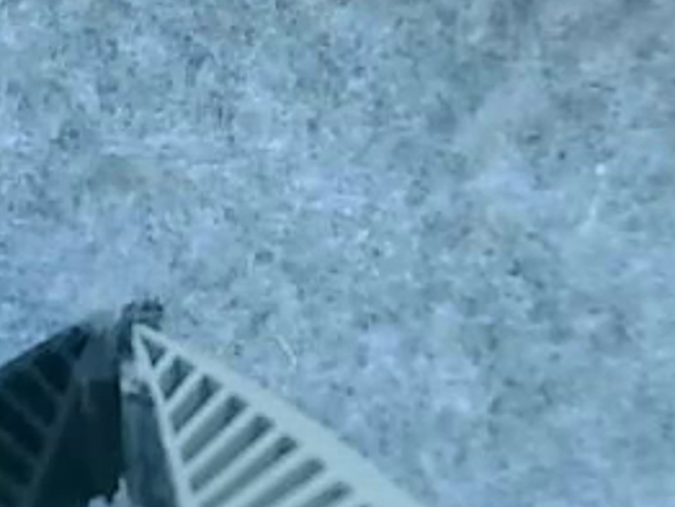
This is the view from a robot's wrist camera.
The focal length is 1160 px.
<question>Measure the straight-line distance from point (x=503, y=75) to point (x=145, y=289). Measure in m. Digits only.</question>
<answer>0.05</answer>
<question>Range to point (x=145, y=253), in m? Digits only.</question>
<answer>0.13</answer>
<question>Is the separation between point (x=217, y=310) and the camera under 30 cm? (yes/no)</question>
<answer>yes</answer>
